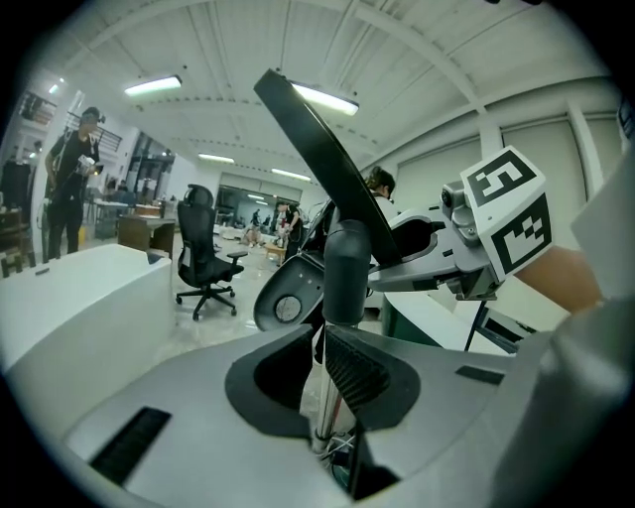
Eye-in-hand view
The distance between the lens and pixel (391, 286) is 0.15 m.
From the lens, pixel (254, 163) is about 4.15 m away.
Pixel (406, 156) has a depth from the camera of 2.10 m.
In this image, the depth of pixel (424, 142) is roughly 1.68 m.
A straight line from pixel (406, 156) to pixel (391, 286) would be 2.91 m long.
